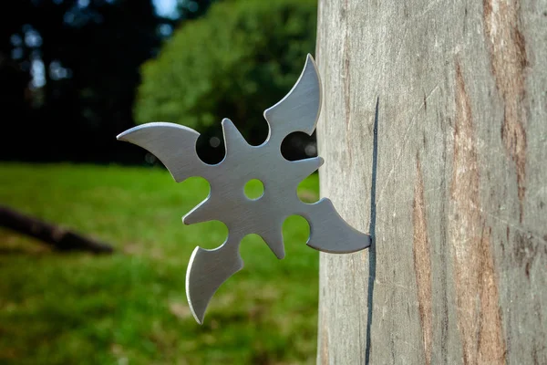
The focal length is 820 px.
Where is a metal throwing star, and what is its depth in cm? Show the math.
Location: (234, 184)
Endpoints: (187, 296), (318, 75)
Size in pixels = sqrt((318 - 187)^2 + (296 - 75)^2) = 257 px
True size ≈ 9.6 cm
Distance = focal length * true size / size in pixels = 820 * 9.6 / 257 = 30.6 cm
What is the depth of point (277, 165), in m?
0.304
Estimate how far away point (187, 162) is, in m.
0.302
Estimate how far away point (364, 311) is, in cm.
32.4
